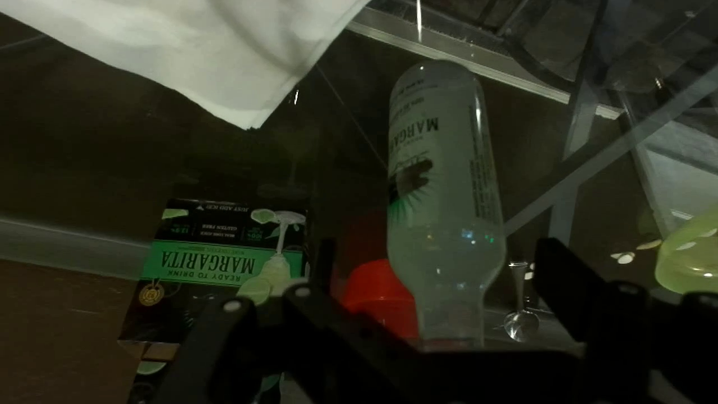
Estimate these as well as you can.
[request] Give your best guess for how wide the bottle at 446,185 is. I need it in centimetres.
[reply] roughly 4.3 cm
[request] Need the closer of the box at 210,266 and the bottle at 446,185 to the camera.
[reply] the bottle
